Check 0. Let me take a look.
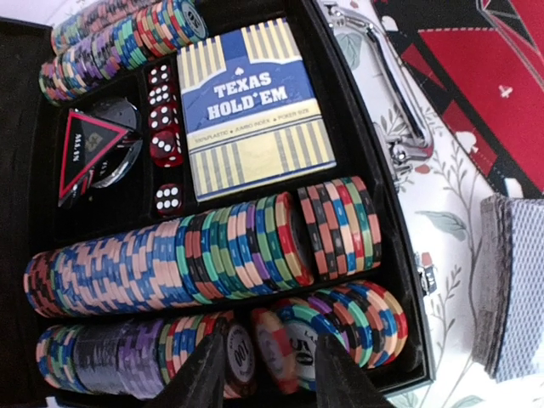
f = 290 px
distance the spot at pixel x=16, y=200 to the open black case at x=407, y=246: 212 mm.
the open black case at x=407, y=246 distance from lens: 103 mm.
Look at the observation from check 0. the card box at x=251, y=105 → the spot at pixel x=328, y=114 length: 37 mm.
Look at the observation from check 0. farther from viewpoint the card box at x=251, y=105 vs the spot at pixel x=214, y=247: The card box at x=251, y=105.
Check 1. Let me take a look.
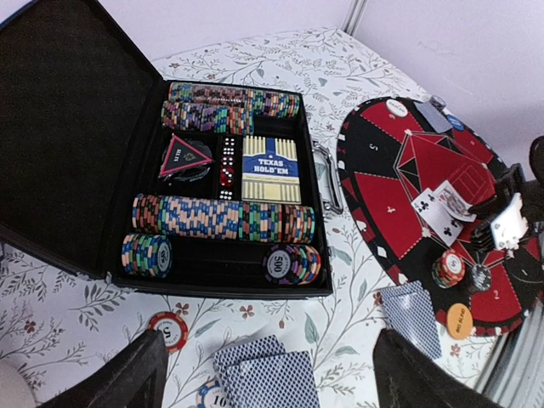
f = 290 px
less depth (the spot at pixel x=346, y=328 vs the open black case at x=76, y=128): The open black case at x=76, y=128.
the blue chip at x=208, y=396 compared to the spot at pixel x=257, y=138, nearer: The blue chip at x=208, y=396.
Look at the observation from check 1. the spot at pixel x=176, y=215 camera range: 259 mm.
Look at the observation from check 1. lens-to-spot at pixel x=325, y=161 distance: 393 mm.
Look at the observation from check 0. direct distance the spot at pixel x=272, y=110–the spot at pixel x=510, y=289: 137 mm.
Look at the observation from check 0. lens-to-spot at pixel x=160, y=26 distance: 139 mm.
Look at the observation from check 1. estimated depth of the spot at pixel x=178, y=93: 353 mm.
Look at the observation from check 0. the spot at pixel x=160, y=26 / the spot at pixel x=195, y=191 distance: 101 mm.
